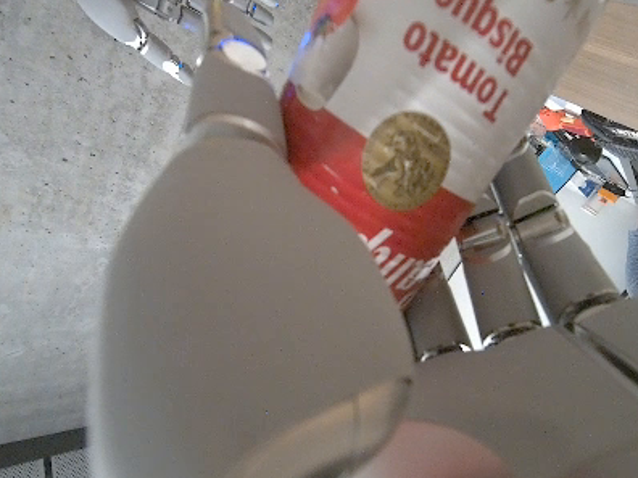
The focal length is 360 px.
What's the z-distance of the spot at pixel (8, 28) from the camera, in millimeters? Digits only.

759

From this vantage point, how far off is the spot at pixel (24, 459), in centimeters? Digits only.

126.1

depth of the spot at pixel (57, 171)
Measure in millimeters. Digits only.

921

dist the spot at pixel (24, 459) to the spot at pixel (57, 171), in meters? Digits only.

0.977

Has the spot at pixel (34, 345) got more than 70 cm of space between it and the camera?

yes

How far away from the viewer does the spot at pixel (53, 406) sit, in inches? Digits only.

51.1

